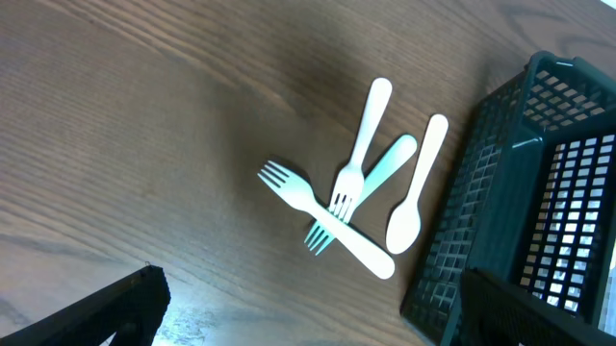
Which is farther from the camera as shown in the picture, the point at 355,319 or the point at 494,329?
the point at 355,319

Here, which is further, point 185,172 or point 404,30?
point 404,30

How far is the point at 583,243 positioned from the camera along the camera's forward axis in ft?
0.924

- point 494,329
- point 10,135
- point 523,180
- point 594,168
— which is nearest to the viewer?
point 494,329

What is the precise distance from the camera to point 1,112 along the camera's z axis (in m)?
0.251

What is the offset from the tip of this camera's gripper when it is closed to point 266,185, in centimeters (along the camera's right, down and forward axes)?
(-4.0, -2.3, 19.6)

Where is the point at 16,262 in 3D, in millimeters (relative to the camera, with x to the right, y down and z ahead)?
(-225, 69, 238)

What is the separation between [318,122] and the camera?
1.026ft

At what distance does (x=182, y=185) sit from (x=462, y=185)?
26.8 centimetres

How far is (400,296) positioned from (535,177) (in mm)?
213

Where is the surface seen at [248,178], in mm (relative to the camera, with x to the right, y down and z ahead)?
(-57, 4, 289)

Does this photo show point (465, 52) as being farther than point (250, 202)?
Yes

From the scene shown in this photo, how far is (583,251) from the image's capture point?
0.278 m

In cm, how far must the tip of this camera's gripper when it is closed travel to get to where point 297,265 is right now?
19.9

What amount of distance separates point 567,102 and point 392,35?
0.190 m

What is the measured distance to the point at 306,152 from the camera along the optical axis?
12.03 inches

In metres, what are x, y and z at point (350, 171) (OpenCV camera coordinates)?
(0.039, -0.002, 0.300)

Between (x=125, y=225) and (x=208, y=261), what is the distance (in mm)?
75

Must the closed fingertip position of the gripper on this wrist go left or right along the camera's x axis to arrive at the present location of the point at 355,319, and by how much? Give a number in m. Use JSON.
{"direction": "right", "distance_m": 0.043}

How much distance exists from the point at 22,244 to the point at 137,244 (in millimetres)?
81

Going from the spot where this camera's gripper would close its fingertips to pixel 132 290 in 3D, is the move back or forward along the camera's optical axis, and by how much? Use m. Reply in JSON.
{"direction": "back", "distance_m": 0.017}

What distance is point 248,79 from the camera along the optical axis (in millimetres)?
303

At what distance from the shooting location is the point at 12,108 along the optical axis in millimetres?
253

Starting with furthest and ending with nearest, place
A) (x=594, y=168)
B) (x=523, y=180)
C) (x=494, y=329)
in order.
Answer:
(x=523, y=180) > (x=594, y=168) > (x=494, y=329)

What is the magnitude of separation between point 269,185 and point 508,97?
0.796 feet

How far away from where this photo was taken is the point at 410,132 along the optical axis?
0.335 m

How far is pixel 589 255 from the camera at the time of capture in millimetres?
272
